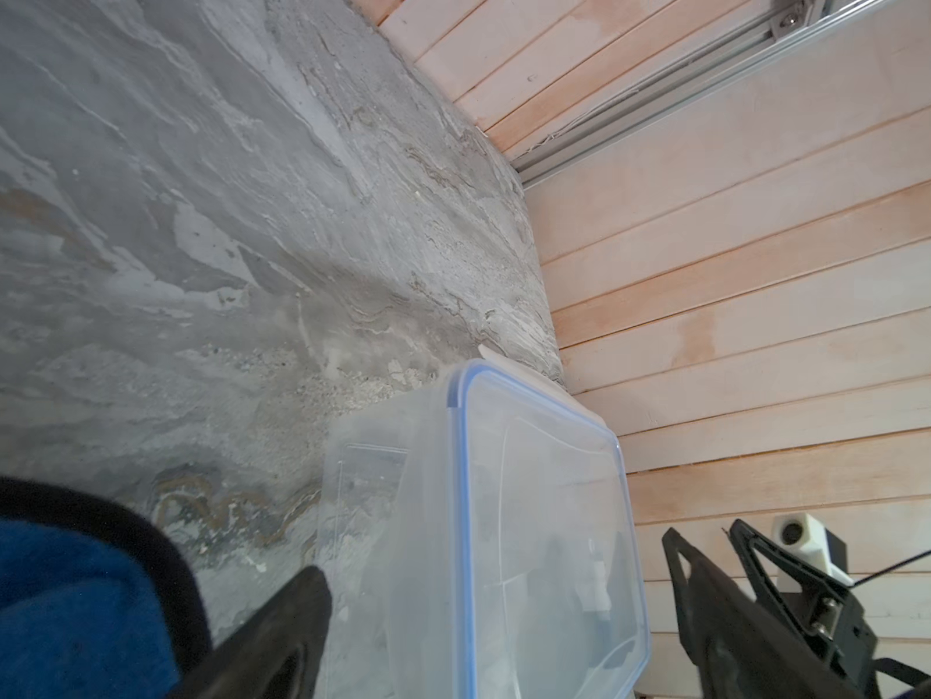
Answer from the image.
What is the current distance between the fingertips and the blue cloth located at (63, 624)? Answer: 100 mm
